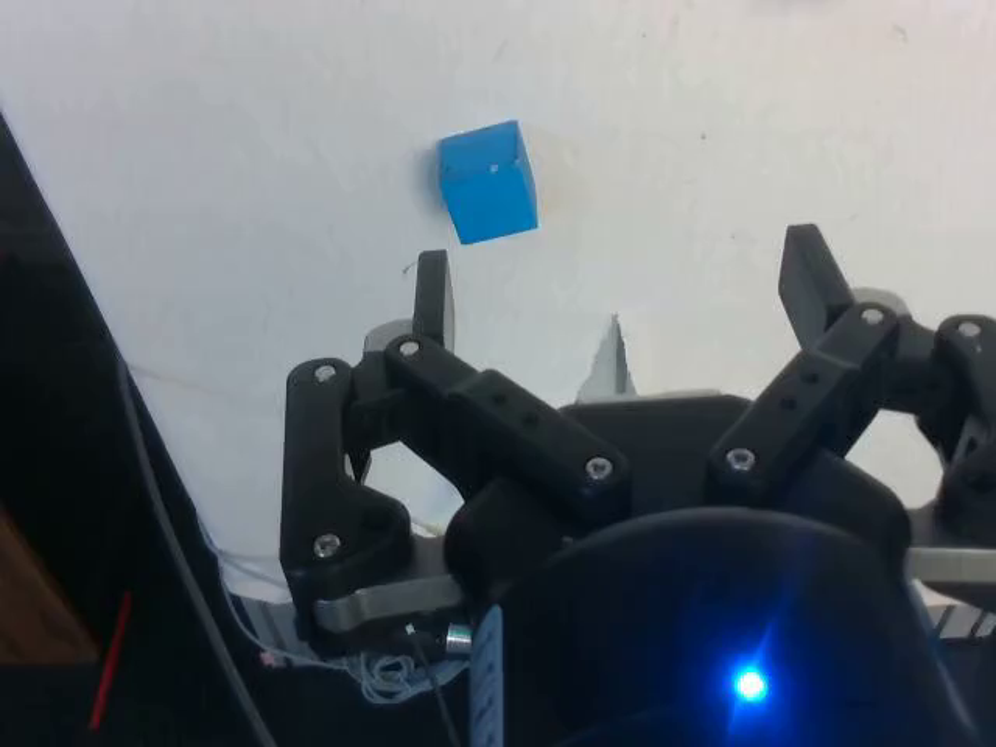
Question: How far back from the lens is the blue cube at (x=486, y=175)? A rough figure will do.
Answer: The blue cube at (x=486, y=175) sits about 0.55 meters away.

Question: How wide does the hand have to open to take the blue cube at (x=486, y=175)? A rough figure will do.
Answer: Approximately 0.05 meters.

